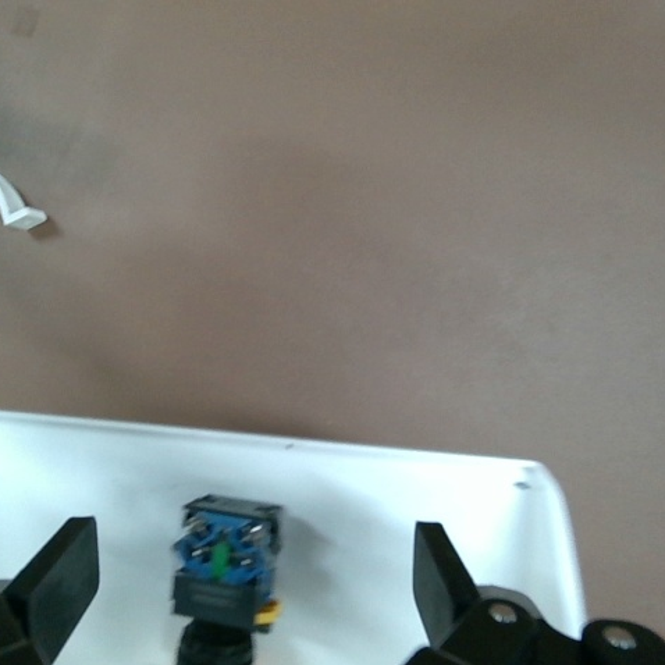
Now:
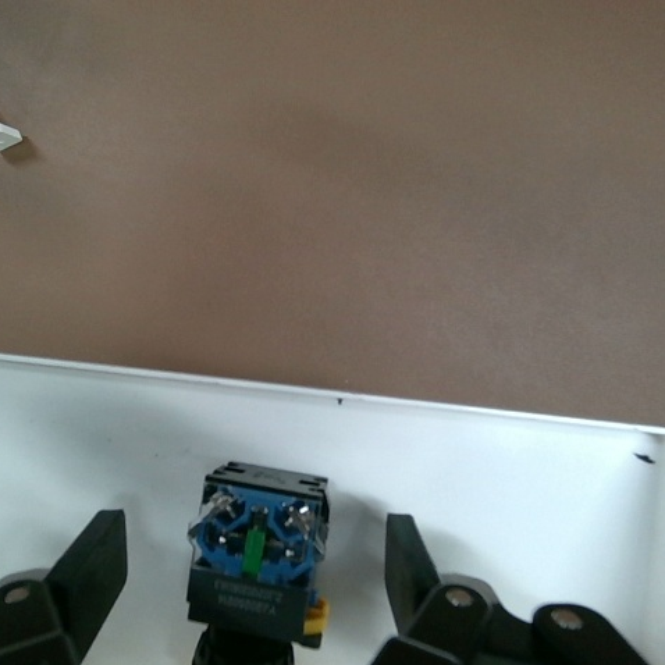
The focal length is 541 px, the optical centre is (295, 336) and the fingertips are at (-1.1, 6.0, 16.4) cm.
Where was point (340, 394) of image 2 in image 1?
[289, 441]
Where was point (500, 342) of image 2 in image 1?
[463, 385]
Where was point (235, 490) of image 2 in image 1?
[207, 515]
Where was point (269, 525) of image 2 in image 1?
[231, 541]
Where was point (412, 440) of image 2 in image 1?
[345, 475]
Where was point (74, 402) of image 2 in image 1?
[86, 451]
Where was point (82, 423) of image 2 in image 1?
[93, 467]
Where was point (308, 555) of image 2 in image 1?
[260, 563]
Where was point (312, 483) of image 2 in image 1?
[265, 509]
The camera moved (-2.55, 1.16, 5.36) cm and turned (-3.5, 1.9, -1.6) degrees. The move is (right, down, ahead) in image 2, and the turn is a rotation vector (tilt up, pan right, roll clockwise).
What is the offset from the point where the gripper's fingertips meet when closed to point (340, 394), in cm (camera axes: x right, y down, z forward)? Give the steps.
Match in image 1: (289, 441)
Lens distortion: small
With the camera's turn undone = (289, 441) rotated by (3.5, -1.9, 1.6) degrees = (269, 407)
Disparity in x = 269 - 340 = -71 px
Pixels from centre = 269 - 295 = -26 px
Depth = (focal length * move right - pixels from centre * move ahead) / disparity = (541 * (-2.55) - (-26) * 5.36) / (-71) = (-1379.55 - (-139.36)) / (-71) = -1240.19 / (-71) = 17.5 cm
Right of the camera = (x - centre x) * depth / focal length = (340 - 295) * 17.5 / 541 = 1.5 cm
Down from the camera = (y - centre y) * depth / focal length = (394 - 336) * 17.5 / 541 = 1.9 cm
Offset = (right, down, depth) - fingertips = (1.5, 1.9, 17.5) - (-1.1, 6.0, 16.4) = (2.6, -4.1, 1.1) cm
If I closed now, would that point be between the fingertips? no
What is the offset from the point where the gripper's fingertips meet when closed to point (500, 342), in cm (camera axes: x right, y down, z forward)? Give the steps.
Match in image 1: (463, 385)
Lens distortion: small
With the camera's turn undone = (463, 385) rotated by (3.5, -1.9, 1.6) degrees = (442, 356)
Disparity in x = 442 - 500 = -58 px
Pixels from centre = 442 - 295 = 147 px
Depth = (focal length * move right - pixels from centre * move ahead) / disparity = (541 * (-2.55) - 147 * 5.36) / (-58) = (-1379.55 - 787.92) / (-58) = -2167.47 / (-58) = 37.4 cm
Right of the camera = (x - centre x) * depth / focal length = (500 - 295) * 37.4 / 541 = 14.2 cm
Down from the camera = (y - centre y) * depth / focal length = (342 - 336) * 37.4 / 541 = 0.4 cm
Offset = (right, down, depth) - fingertips = (14.2, 0.4, 37.4) - (-1.1, 6.0, 16.4) = (15.3, -5.6, 21.0) cm
If I closed now, would that point be between the fingertips? no
